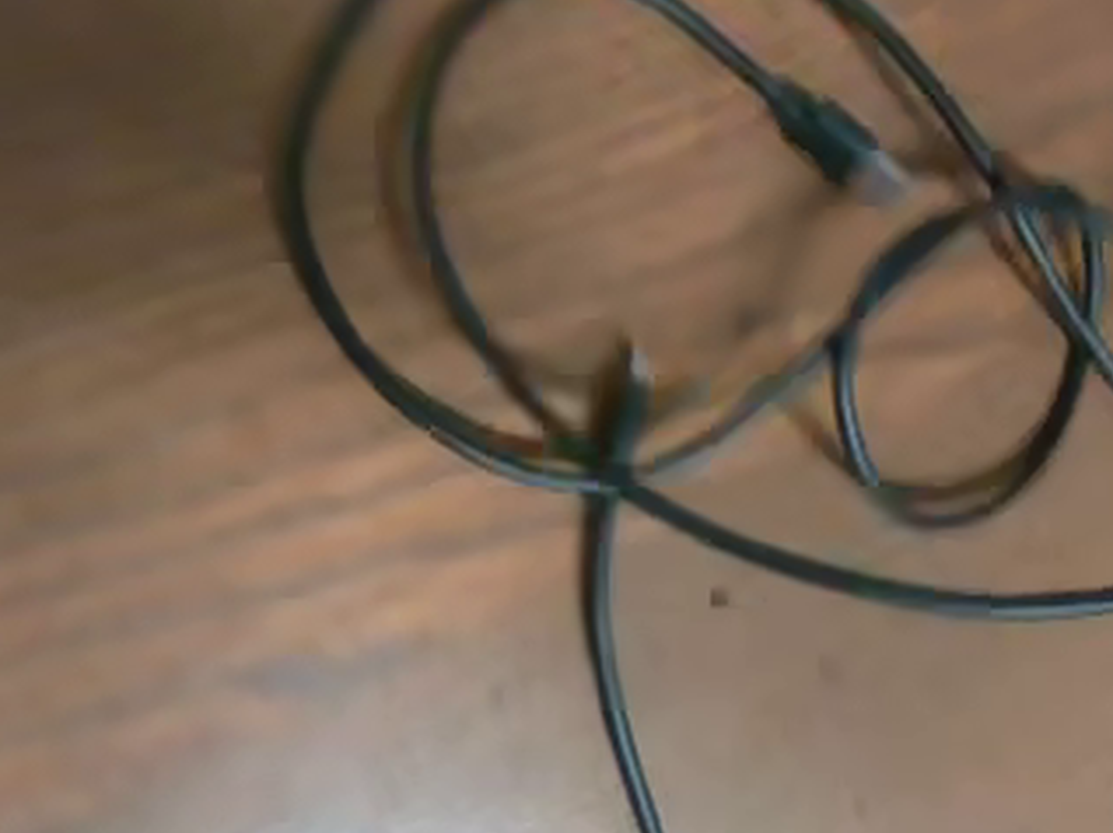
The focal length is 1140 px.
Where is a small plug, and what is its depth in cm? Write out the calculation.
Position in the image: (820, 124)
Edge pixels: (781, 88), (895, 202)
Size in pixels = sqrt((895 - 781)^2 + (202 - 88)^2) = 161 px
Physical size ≈ 4.0 cm
Distance = focal length * physical size / size in pixels = 1140 * 4.0 / 161 = 28.3 cm
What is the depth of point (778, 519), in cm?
27.4
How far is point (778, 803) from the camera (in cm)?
27.3
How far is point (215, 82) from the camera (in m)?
0.233
